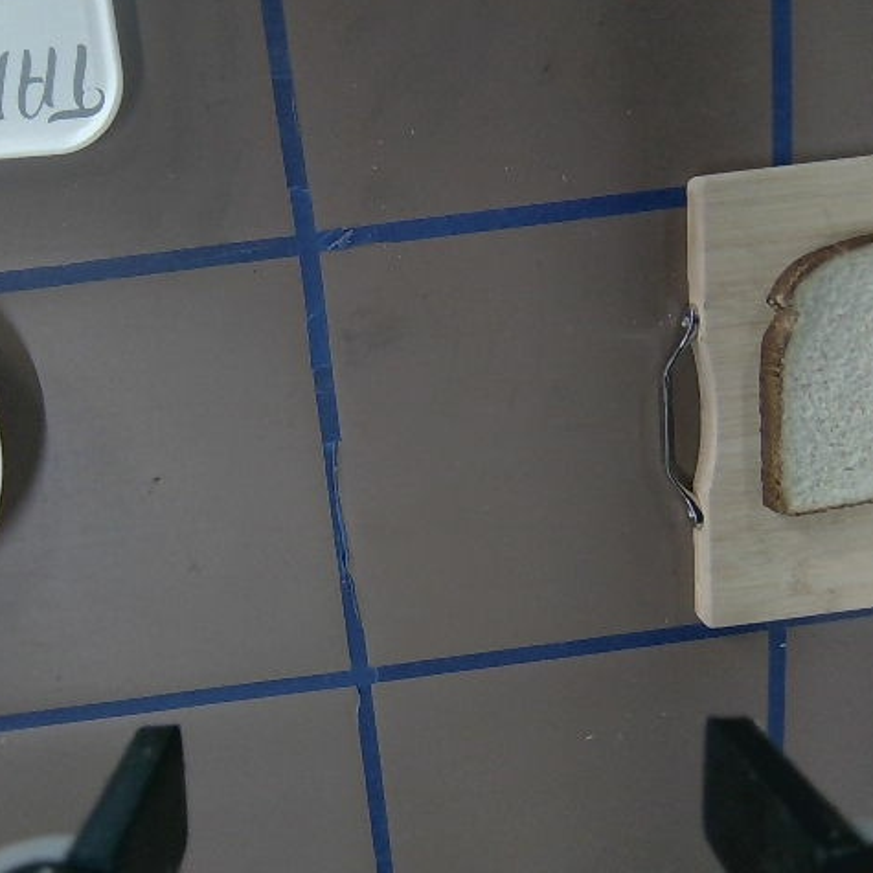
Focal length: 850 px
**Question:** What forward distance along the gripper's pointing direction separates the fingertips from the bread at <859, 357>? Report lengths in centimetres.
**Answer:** ~26.6 centimetres.

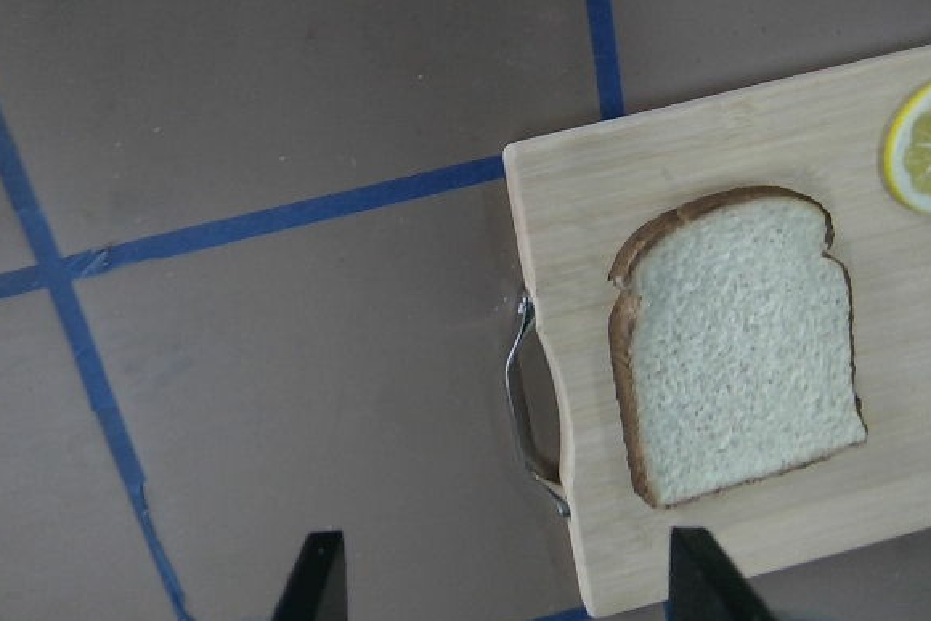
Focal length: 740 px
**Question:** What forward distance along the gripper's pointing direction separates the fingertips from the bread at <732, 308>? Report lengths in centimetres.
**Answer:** ~16.0 centimetres.

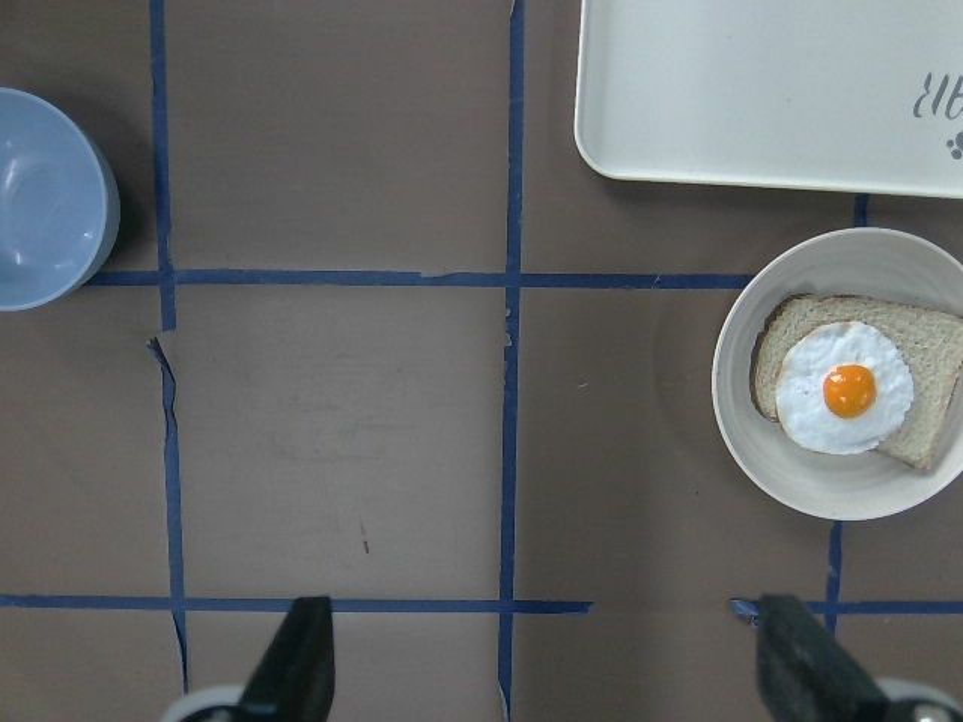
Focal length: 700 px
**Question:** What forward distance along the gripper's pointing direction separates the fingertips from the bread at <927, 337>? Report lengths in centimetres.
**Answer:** ~31.9 centimetres.

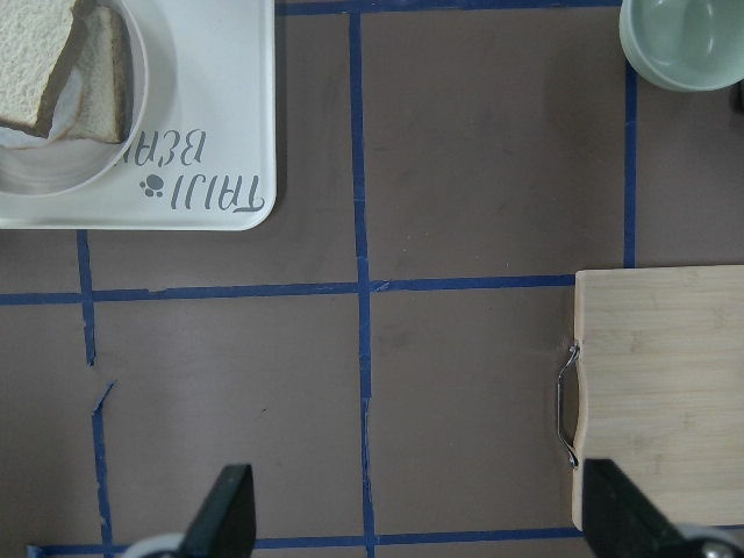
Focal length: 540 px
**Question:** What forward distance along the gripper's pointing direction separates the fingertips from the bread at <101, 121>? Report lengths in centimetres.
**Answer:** ~29.7 centimetres.

